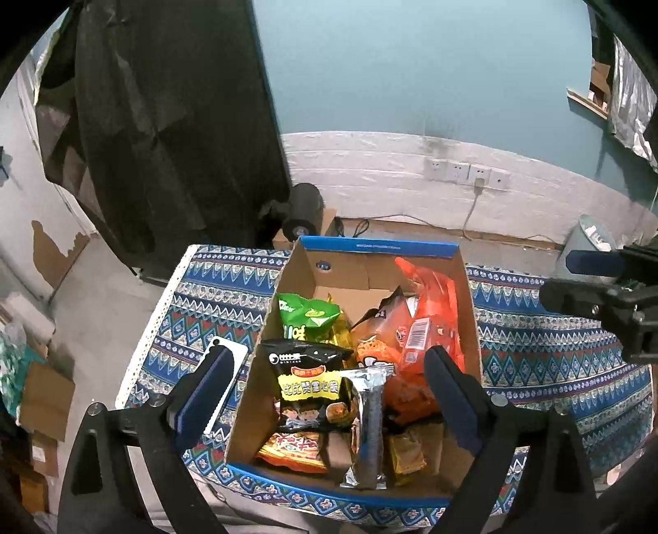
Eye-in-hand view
Distance, the black-and-yellow noodle bag at [309, 381] to the dark hanging cloth at [165, 123]? No need to be exact. Reply in plain English.
Answer:
Just about 0.51 metres.
Out of the surface at [188, 102] and the black-and-yellow noodle bag at [309, 381], which one is the farther away? Reply in plain English.
Answer:
The surface at [188, 102] is farther.
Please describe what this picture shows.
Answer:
An open cardboard box filled with colourful snack packets rests on a patterned cloth, with black gripper arms in the foreground and a blue and white wall behind.
Depth-wise, the point at [378, 246] or the silver packet at [369, 422]: which comes first? Reply in plain English.
Answer:
It looks like the silver packet is nearer.
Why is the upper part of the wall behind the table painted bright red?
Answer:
It is light blue, not red.
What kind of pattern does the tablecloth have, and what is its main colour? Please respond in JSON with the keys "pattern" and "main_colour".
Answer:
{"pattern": "geometric bands", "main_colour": "blue"}
